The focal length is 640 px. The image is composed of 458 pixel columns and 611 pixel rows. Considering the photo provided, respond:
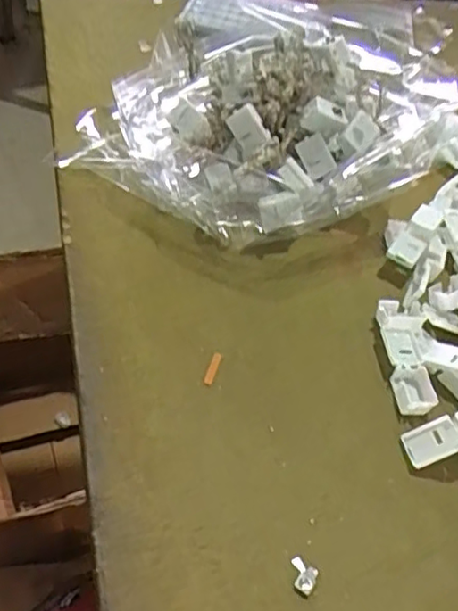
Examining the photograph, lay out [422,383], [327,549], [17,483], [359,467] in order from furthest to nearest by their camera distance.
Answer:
[17,483] > [422,383] > [359,467] > [327,549]

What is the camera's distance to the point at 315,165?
433 mm

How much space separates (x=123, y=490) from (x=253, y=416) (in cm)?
7.9

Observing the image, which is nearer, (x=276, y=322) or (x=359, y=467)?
(x=359, y=467)

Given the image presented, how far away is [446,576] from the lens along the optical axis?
0.291m

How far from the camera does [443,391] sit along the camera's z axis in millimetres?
368

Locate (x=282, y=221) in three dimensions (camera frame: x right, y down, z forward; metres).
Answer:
(0.034, -0.054, 0.410)

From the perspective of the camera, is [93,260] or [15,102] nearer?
[93,260]

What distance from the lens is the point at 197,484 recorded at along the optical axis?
0.302 metres

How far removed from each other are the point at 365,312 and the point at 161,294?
0.127 meters

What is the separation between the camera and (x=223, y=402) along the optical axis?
0.337 meters

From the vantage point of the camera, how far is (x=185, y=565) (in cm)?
27.7

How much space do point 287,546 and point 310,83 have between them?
304mm

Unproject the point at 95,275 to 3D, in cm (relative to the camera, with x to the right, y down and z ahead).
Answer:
(-8.2, -1.8, 38.6)

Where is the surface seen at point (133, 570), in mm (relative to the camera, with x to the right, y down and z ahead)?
(-42, 115, 272)

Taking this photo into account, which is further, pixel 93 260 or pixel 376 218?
pixel 376 218

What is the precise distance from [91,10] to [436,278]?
0.405 metres

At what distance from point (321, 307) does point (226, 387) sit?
0.298ft

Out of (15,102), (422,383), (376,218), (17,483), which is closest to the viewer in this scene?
(422,383)

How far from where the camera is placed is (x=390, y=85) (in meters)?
0.444

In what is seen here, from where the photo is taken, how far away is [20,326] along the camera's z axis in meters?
0.986

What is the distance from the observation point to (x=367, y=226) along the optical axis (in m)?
0.452

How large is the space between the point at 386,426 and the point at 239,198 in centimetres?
18.3
